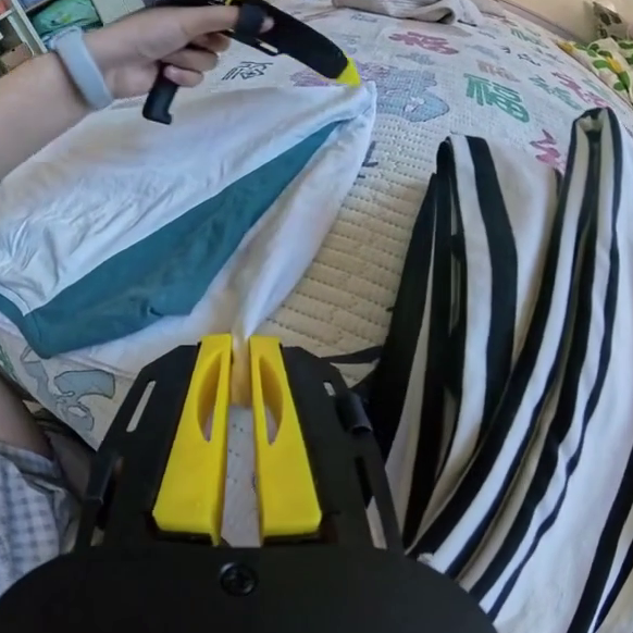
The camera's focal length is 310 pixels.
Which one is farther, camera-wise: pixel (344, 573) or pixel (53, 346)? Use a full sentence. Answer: Of pixel (344, 573) and pixel (53, 346), the more distant from the viewpoint is pixel (53, 346).
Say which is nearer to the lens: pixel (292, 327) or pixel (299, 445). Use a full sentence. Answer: Comparing pixel (292, 327) with pixel (299, 445), the nearer to the camera is pixel (299, 445).
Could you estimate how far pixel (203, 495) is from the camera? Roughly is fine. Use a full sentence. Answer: The camera's distance to pixel (203, 495) comes out to 2 inches.
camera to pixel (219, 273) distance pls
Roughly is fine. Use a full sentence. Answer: From the lens, pixel (219, 273) is about 8 inches away.
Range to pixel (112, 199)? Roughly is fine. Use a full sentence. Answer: Measured from the camera, pixel (112, 199) is 9 inches away.
